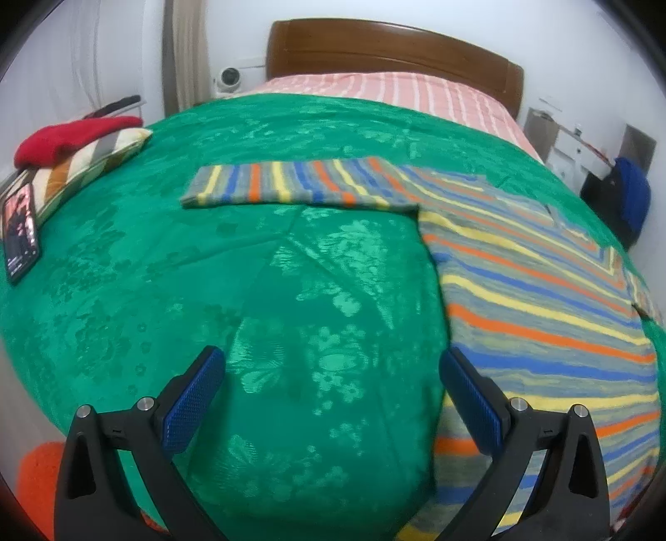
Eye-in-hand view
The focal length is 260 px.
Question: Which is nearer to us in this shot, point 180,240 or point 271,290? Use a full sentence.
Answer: Of point 180,240 and point 271,290, nearest the camera position is point 271,290.

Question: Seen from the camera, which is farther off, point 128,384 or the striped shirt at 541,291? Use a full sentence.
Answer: Between point 128,384 and the striped shirt at 541,291, the greater distance from the camera belongs to the striped shirt at 541,291.

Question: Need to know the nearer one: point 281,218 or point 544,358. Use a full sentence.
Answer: Looking at point 281,218 and point 544,358, what sits nearer the lens is point 544,358.

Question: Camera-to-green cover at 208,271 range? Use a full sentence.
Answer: The photo places the green cover at 208,271 at a depth of 15.8 cm.

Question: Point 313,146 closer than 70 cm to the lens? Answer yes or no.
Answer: Yes

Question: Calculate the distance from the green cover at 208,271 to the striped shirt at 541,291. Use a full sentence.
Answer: The green cover at 208,271 and the striped shirt at 541,291 sit about 26.4 cm from each other.

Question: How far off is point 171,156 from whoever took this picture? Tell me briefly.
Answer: The range from the camera to point 171,156 is 32.4 cm.

